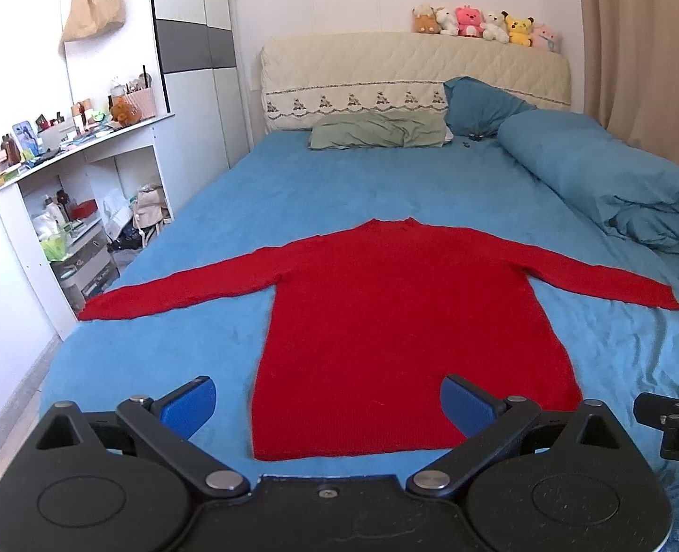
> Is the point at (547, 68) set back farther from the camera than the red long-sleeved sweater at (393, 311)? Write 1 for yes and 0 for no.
1
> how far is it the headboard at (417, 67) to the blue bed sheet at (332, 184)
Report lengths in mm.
1066 millimetres.
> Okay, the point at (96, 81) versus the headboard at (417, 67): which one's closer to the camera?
The point at (96, 81).
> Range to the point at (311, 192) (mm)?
1027 millimetres.
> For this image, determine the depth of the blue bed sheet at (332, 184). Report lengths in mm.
1075 millimetres.
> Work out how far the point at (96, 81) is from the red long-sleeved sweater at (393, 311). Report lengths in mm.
1522 millimetres.
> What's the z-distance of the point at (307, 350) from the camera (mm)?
479 millimetres.
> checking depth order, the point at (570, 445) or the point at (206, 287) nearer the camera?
The point at (570, 445).
